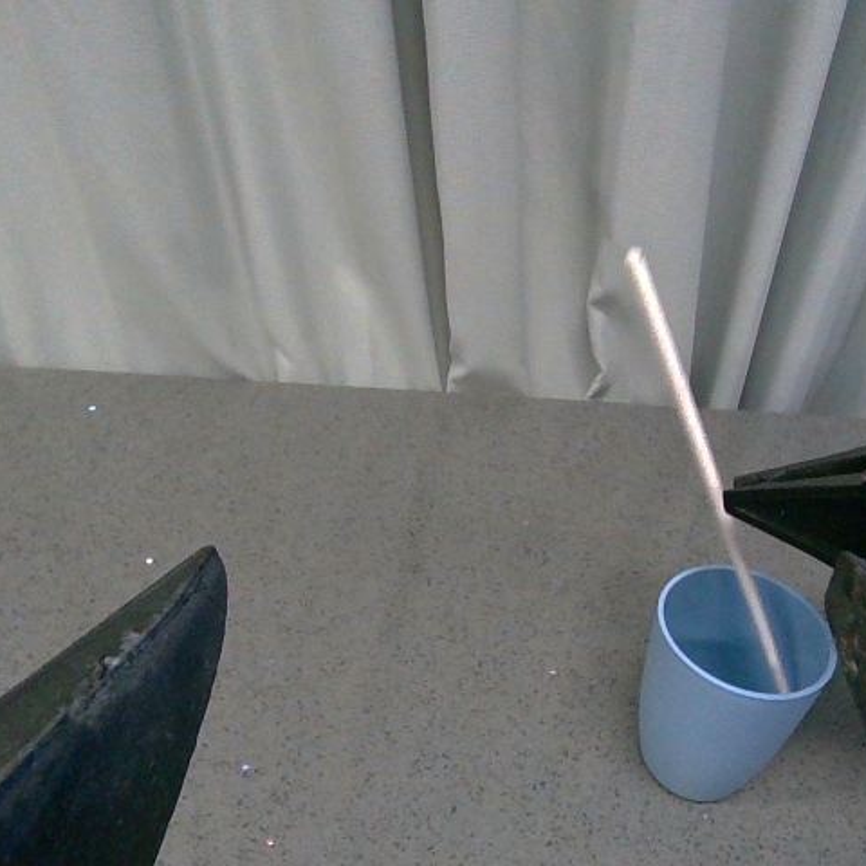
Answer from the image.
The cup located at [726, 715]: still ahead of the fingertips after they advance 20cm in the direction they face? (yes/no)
no
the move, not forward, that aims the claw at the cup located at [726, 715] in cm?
10.5cm to the right and 18.5cm down
